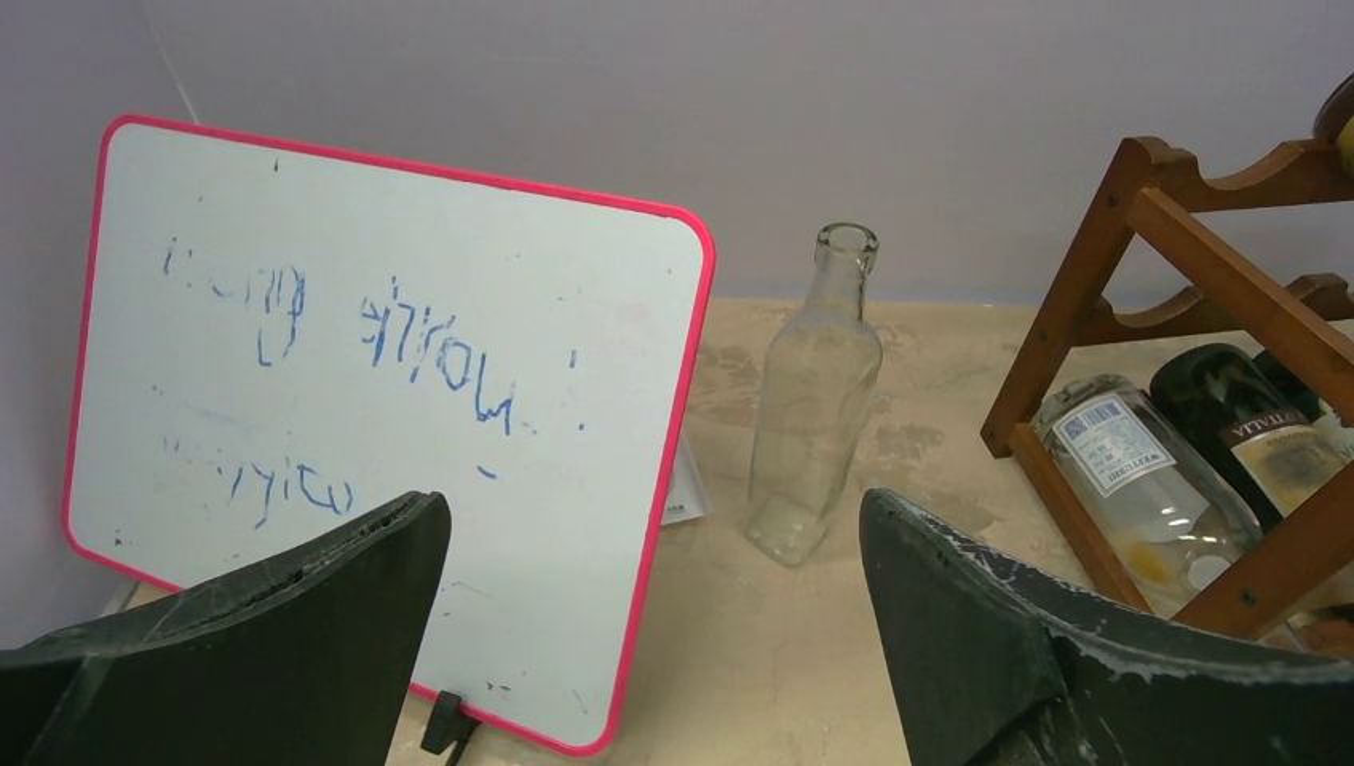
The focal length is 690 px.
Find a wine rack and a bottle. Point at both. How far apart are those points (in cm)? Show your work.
Wine rack: at (1153, 192), depth ≈ 39.0 cm
Bottle: at (824, 355), depth ≈ 36.8 cm
Offset in the image plane ≈ 21.6 cm
Depth offset = 39.0 − 36.8 = 2.2 cm
Distance = √(offset in the image plane² + depth offset²) = √(21.6² + 2.2²) = 21.7 cm
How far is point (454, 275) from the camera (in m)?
0.376
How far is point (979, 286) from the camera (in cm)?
71.3
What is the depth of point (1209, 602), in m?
0.372
